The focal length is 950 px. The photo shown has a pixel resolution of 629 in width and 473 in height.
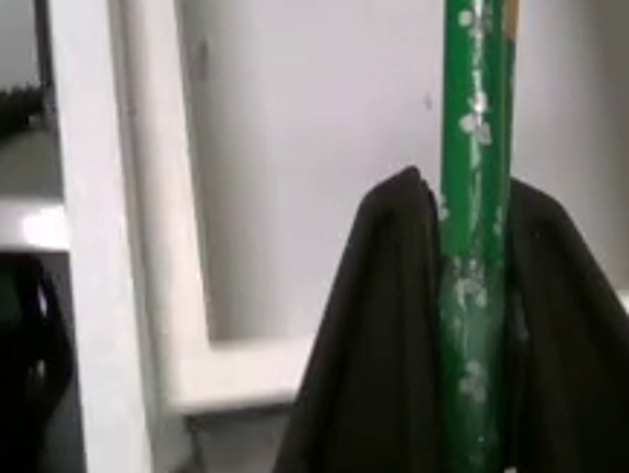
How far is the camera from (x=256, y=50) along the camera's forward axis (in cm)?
48.8

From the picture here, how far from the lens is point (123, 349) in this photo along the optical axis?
0.30 meters

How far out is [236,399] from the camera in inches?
12.69

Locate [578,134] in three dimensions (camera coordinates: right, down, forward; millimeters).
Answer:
(137, -53, 481)

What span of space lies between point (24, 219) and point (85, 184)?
0.32m

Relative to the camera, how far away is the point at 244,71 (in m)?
0.49

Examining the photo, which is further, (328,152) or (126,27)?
(328,152)

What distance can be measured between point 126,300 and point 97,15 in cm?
9.6

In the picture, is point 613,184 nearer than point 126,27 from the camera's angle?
No

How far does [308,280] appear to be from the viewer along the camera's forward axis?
18.41 inches

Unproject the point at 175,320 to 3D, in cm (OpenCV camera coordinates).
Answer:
(-4.8, 3.0, 33.1)

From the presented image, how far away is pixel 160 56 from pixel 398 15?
178 mm

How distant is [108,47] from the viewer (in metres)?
0.32

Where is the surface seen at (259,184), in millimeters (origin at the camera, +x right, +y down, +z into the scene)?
(-28, -26, 478)

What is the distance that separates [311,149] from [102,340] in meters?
0.21

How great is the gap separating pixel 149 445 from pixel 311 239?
0.646 ft

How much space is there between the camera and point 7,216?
603 millimetres

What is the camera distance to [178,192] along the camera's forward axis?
342mm

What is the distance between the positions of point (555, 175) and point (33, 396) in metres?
0.36

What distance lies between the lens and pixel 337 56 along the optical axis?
487 mm
